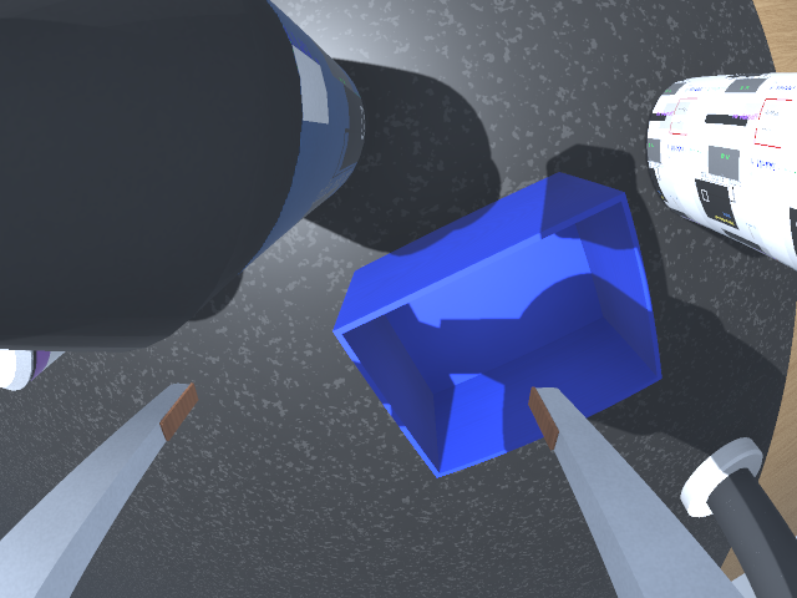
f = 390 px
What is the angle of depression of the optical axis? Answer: About 66°.
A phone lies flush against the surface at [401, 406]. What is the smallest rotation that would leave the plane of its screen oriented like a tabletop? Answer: About 90°.
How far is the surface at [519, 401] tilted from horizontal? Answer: About 90°.
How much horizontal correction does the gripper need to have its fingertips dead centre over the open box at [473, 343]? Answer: About 55 mm.
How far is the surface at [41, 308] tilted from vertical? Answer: About 31°.
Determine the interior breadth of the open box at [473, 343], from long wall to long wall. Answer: About 77 mm.
